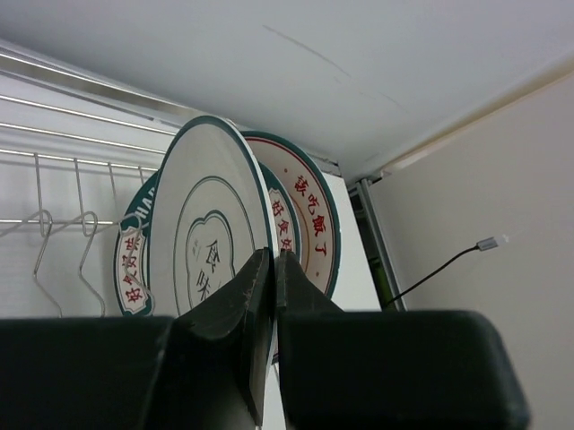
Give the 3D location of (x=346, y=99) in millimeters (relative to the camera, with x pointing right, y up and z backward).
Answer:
(98, 202, -614)

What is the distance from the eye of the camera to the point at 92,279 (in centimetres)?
31.1

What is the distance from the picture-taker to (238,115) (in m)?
0.58

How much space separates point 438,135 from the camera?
801 millimetres

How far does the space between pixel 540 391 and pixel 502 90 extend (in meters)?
0.58

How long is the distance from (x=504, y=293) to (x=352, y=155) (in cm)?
42.2

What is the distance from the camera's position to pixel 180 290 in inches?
8.96

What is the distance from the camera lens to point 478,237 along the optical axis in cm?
73.2

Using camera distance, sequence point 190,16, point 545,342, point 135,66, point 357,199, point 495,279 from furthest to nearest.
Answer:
point 357,199
point 495,279
point 545,342
point 135,66
point 190,16

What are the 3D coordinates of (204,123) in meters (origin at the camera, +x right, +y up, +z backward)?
(-0.048, 0.051, -0.195)

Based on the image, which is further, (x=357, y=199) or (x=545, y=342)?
(x=357, y=199)

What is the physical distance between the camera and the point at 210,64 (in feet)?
1.54

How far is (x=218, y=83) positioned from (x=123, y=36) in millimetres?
138

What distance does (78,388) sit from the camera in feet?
0.10

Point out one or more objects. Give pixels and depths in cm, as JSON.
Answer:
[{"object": "teal-banded plate", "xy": [133, 269], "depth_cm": 31.7}, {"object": "red-lettered plate", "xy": [316, 215], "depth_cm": 25.9}]

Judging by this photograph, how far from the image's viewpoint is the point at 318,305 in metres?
0.09

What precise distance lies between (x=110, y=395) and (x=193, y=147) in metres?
0.19

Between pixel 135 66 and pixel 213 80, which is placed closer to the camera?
pixel 135 66
